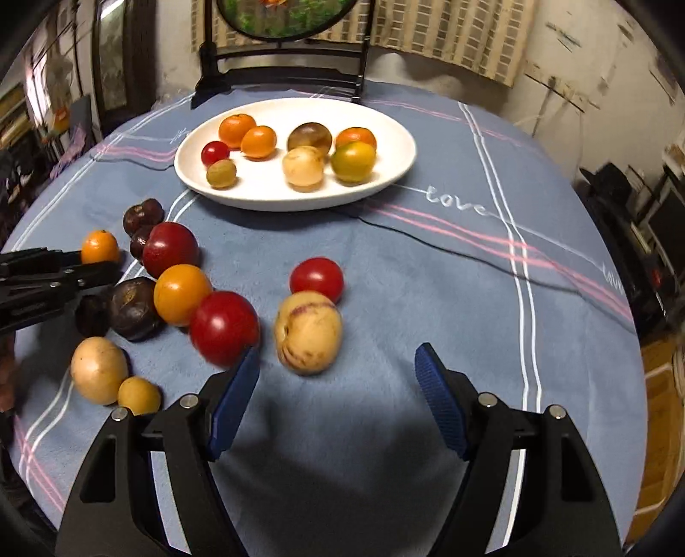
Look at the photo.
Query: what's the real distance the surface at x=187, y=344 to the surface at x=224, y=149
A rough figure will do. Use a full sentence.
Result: From the surface at x=187, y=344 to the surface at x=224, y=149 it is 19 cm.
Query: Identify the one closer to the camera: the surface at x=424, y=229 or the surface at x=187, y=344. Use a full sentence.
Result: In the comparison between the surface at x=424, y=229 and the surface at x=187, y=344, the closer to the camera is the surface at x=187, y=344.
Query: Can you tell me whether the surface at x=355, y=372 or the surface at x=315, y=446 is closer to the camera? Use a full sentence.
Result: Out of the surface at x=355, y=372 and the surface at x=315, y=446, closest to the camera is the surface at x=315, y=446.
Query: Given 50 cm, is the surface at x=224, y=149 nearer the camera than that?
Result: yep
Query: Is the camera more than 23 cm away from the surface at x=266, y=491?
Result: nope
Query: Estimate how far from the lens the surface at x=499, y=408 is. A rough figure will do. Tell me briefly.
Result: The depth of the surface at x=499, y=408 is 6 cm.
